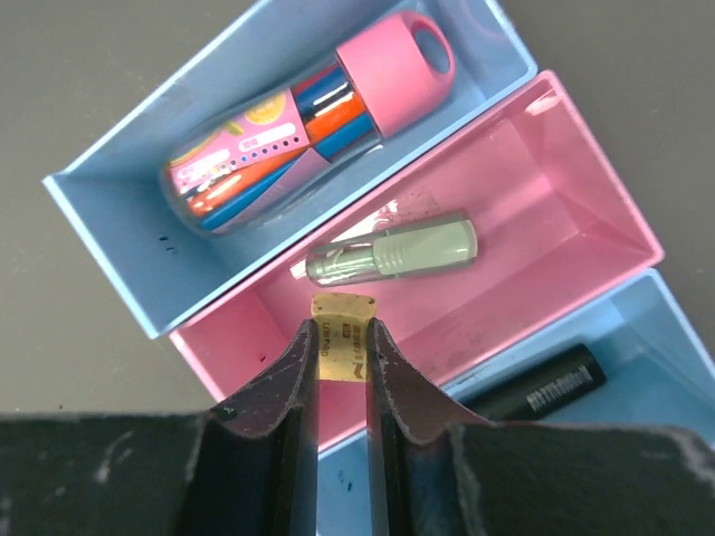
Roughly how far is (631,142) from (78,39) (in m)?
0.283

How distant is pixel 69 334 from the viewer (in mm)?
265

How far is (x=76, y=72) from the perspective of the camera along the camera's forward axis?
230 millimetres

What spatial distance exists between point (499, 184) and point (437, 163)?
0.106ft

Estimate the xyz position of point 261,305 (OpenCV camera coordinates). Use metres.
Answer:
(-0.052, 0.018, 0.240)

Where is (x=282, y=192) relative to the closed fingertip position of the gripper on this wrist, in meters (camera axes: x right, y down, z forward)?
(-0.029, -0.055, 0.043)

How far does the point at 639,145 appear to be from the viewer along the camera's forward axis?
20.5 centimetres

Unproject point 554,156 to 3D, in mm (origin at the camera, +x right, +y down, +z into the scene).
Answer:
(82, -47, 180)

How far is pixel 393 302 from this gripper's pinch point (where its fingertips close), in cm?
8.5

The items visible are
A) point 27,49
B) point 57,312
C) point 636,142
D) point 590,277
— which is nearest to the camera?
point 590,277

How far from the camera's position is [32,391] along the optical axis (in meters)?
0.278

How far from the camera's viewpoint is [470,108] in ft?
0.644

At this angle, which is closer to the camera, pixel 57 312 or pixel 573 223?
pixel 573 223

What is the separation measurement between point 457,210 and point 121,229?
0.153 metres

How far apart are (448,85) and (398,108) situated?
0.024 m

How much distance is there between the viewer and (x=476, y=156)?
0.211m

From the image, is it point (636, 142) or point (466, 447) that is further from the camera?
point (636, 142)

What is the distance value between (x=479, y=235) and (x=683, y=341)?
95 millimetres

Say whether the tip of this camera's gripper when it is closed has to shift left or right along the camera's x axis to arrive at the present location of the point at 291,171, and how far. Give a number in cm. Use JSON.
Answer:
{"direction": "left", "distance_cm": 2.4}

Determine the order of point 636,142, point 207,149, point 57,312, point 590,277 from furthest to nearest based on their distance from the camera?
1. point 57,312
2. point 636,142
3. point 207,149
4. point 590,277

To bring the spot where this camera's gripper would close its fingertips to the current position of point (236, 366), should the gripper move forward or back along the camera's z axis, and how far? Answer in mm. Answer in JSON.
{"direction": "forward", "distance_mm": 42}

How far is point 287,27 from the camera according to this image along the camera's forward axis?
0.542ft

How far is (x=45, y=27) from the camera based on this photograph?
0.227 m

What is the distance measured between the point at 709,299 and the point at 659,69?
114 millimetres

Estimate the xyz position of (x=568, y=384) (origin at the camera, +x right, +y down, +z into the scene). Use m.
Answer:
(0.105, 0.056, 0.216)

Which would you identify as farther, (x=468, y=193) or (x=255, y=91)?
(x=468, y=193)

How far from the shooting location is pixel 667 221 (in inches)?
8.26
